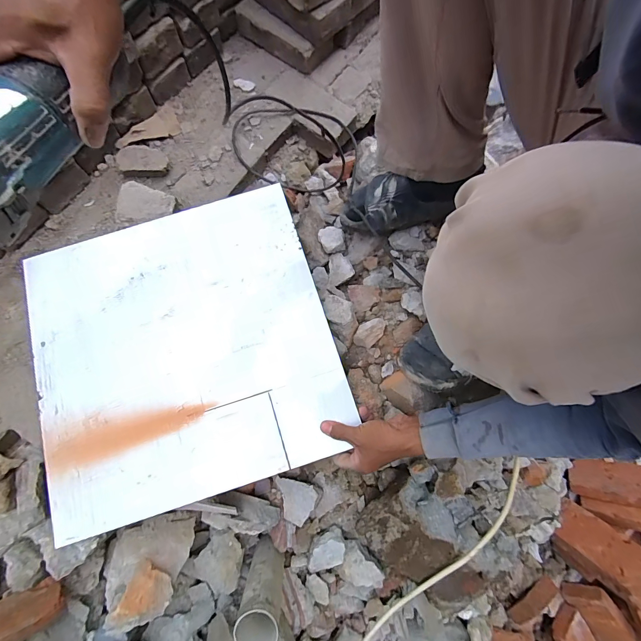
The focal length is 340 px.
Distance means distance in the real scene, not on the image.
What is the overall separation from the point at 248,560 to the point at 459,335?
2.385 ft

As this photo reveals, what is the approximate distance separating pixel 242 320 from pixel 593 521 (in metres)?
0.941

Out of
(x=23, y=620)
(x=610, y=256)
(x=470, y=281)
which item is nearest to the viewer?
(x=610, y=256)

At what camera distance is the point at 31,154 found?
243mm

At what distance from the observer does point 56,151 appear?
0.854 feet

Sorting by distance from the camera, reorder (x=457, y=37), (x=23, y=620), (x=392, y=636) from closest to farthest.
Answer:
1. (x=457, y=37)
2. (x=23, y=620)
3. (x=392, y=636)

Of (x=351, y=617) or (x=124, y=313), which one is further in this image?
(x=351, y=617)

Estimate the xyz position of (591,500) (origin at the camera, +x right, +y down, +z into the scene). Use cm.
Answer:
(67.9, 45.4, 84.6)

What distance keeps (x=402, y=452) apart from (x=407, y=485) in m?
0.171

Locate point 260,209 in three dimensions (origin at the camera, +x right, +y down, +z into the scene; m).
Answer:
(-0.114, -0.209, 0.651)

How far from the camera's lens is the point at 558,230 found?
13.9cm

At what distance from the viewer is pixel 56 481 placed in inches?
21.25

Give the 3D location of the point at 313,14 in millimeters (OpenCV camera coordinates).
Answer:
(-15, -640, 731)

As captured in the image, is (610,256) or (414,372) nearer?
(610,256)

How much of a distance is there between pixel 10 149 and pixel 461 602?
883 millimetres

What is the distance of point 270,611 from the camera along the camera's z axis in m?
0.468

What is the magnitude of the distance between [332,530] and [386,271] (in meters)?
0.523

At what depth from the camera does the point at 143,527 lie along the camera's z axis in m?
0.571

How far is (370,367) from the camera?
0.619m

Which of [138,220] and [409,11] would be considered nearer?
[409,11]

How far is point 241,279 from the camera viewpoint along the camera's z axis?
613mm

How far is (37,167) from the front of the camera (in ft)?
0.806

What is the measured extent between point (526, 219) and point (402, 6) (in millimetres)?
405
